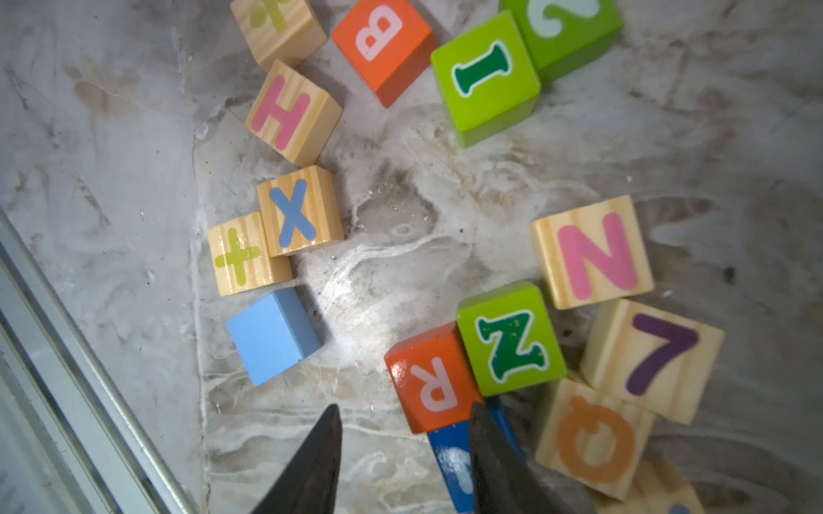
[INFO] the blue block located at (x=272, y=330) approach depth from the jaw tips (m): 0.033
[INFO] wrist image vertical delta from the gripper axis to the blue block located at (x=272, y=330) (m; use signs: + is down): -0.007
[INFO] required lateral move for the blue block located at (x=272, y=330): left
